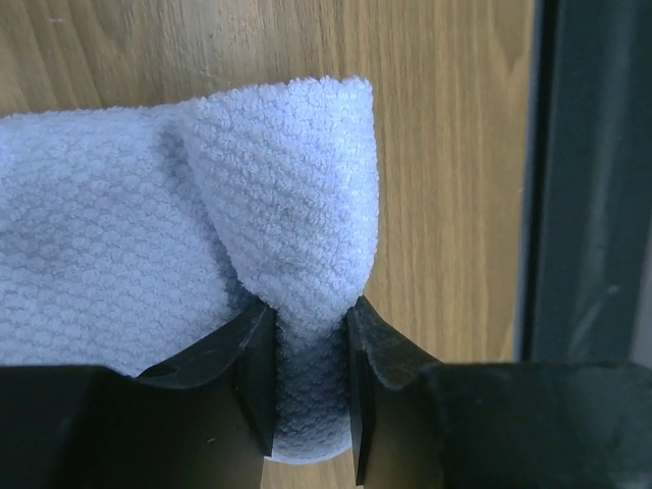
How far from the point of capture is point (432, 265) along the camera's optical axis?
0.20 metres

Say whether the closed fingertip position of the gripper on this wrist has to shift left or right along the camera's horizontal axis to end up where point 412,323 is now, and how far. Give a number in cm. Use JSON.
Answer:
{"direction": "right", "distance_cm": 4.7}

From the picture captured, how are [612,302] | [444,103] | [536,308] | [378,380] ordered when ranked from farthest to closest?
[612,302], [536,308], [444,103], [378,380]

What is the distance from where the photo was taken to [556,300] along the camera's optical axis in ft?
0.84

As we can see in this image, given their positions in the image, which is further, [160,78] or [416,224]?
[416,224]

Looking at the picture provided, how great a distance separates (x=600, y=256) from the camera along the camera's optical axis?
0.883 feet

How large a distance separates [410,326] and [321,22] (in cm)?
13.8

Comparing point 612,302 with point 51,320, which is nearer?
point 51,320

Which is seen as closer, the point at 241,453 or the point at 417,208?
the point at 241,453

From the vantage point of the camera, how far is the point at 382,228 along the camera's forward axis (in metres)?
0.17

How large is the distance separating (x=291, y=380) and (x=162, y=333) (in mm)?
43

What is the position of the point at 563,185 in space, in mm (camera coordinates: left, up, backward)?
(-139, 38, -234)

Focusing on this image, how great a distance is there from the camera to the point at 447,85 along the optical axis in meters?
0.17

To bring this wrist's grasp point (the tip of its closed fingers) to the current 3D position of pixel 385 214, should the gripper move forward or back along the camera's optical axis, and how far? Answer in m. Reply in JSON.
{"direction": "forward", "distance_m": 0.025}

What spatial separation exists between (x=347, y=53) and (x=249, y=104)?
6.3cm

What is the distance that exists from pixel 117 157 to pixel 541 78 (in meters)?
0.20

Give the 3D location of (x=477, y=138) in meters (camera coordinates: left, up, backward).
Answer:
(-0.071, 0.054, -0.191)

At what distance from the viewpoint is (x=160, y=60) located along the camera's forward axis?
12.0 cm

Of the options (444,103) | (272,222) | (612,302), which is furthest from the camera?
(612,302)

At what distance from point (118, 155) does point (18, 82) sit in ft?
0.10

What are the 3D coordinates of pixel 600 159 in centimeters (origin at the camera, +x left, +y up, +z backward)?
(-16.8, 5.6, -24.4)

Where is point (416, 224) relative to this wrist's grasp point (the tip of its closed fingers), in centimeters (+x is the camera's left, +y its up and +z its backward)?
(-4.6, 2.8, -3.5)

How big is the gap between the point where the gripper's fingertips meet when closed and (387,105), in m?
0.08

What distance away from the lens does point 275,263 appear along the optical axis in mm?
117

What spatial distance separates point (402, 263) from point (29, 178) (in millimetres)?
142

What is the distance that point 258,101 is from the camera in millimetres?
106

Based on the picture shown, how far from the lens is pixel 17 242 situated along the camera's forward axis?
108 millimetres
